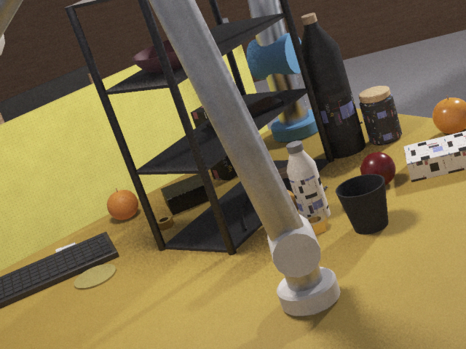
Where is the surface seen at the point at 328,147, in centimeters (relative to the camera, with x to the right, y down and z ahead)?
(20.4, -5.7, 177.0)

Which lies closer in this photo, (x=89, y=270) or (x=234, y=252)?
(x=234, y=252)

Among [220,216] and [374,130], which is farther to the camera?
[374,130]

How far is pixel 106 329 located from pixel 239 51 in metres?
1.202

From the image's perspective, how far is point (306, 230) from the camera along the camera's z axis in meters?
1.221

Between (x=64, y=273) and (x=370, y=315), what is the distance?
0.701 meters

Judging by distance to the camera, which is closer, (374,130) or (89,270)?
(89,270)

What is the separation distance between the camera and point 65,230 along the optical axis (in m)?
2.214

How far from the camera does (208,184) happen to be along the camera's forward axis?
146.9 centimetres

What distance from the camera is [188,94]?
2345 mm

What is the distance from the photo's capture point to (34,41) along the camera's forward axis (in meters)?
5.657

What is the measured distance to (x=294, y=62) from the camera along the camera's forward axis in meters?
1.925

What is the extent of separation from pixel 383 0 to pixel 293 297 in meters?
4.110

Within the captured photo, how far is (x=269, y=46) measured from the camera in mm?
1916

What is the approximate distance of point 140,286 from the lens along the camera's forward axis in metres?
1.518

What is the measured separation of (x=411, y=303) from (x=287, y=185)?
0.574m

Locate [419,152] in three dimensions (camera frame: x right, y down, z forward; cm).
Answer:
(35.7, -4.2, 158.0)
